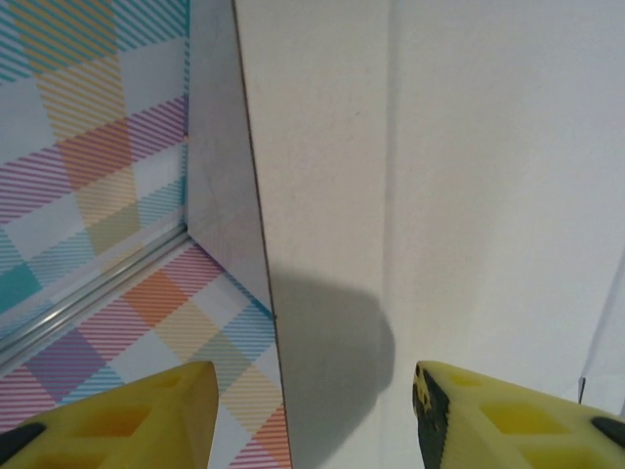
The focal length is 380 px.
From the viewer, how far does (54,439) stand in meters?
0.060

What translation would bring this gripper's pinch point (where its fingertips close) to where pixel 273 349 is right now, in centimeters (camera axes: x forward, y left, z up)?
(64.6, 6.7, -18.3)

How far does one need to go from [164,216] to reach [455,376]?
704 mm

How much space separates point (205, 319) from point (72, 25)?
20.50 inches

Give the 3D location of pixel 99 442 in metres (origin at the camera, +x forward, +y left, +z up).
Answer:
(0.059, 0.032, -0.032)

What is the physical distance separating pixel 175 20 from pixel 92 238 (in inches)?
13.95

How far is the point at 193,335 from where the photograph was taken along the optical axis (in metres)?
0.710

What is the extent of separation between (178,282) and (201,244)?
9.0 cm

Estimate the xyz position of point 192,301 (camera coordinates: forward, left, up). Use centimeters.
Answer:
(74.5, 22.4, -12.7)

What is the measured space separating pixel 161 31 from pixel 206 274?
47.2 centimetres

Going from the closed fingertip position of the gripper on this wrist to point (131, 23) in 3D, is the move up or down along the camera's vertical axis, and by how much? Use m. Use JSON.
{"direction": "up", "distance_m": 0.255}

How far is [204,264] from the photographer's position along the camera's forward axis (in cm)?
79.4

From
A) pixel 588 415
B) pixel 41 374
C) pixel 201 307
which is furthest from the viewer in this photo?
pixel 201 307

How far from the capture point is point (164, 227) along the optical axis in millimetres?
746

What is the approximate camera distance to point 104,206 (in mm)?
568

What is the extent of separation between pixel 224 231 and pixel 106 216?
0.181m

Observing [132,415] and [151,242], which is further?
[151,242]

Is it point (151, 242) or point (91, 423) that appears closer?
point (91, 423)

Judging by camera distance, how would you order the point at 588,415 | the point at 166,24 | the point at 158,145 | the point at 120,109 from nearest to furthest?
the point at 588,415 → the point at 166,24 → the point at 120,109 → the point at 158,145

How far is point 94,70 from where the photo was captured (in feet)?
1.321

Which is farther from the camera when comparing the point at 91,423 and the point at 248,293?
the point at 248,293

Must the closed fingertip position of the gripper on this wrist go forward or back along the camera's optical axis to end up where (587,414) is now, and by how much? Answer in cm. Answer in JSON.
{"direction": "back", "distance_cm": 2.9}

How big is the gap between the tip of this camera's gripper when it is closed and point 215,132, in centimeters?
47.0

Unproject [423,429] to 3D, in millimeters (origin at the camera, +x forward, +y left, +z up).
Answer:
(86, -26, -44)

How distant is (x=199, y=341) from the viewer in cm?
70.8

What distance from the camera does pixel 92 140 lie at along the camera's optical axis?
0.464 metres

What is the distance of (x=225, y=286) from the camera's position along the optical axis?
30.69 inches
